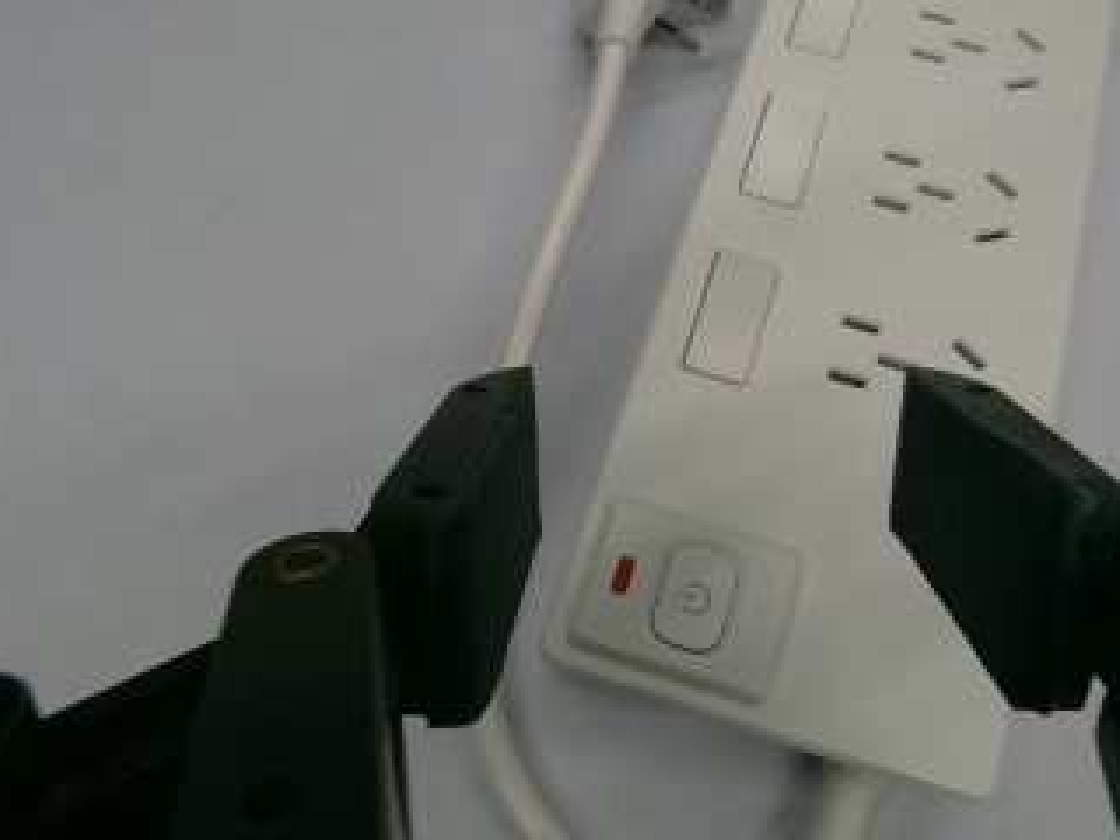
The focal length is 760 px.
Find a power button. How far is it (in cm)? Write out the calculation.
Position in the image: (680, 600)
Edge pixels: (679, 648), (708, 551)
Apparent size = √((708 - 679)² + (648 - 551)²) = 101 px
Actual size ≈ 1.8 cm
Depth = focal length × actual size / apparent size = 760 × 1.8 / 101 = 13.5 cm
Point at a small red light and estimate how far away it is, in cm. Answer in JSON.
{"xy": [624, 572], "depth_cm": 14.0}
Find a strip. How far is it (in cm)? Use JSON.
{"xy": [904, 208], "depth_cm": 17.0}
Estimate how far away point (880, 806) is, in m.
0.153
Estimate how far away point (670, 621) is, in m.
0.137
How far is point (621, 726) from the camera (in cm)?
15.7
